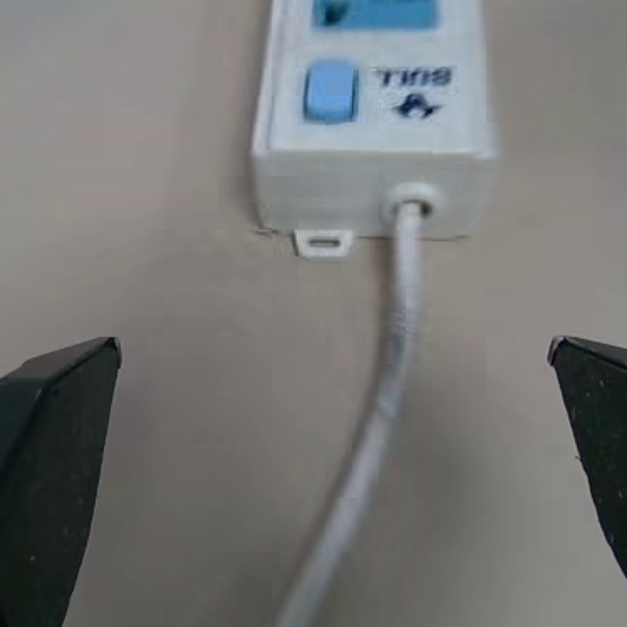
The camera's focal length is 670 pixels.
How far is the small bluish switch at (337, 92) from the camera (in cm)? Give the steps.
Actual span: about 1.2 cm
Endpoints: (305, 89), (356, 94)
Span in the image = sqrt((356 - 305)^2 + (94 - 89)^2) = 51 px
Distance from the camera = focal length * actual span / span in the image = 670 * 1.2 / 51 = 15.8 cm
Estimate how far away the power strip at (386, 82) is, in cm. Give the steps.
Actual span: about 5.5 cm
Endpoints: (262, 82), (487, 82)
Span in the image = 487 - 262 = 225 px
Distance from the camera = focal length * actual span / span in the image = 670 * 5.5 / 225 = 16.4 cm
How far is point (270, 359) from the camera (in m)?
0.164
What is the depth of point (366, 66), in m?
0.165
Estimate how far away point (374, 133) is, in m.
0.154
